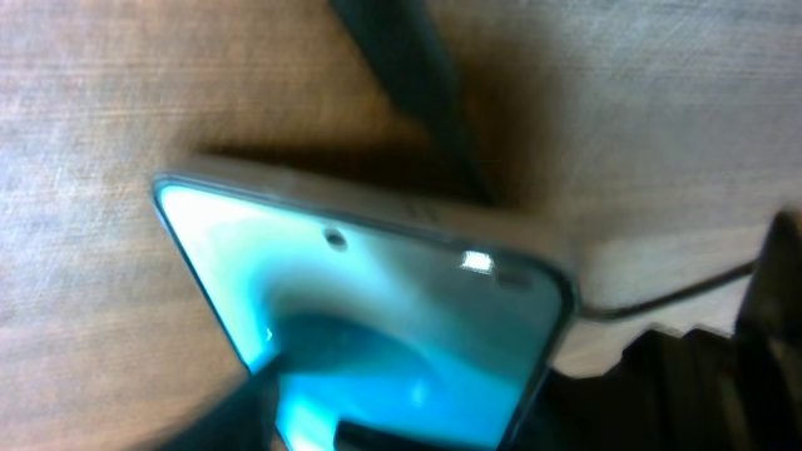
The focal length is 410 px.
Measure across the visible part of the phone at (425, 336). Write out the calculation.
Real span ~ 6.7 cm
Endpoints: (204, 291), (547, 361)
Span in pixels = sqrt((547 - 204)**2 + (361 - 291)**2) = 350 px
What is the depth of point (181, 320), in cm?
9.8
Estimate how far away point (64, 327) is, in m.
0.089
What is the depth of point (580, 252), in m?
0.127
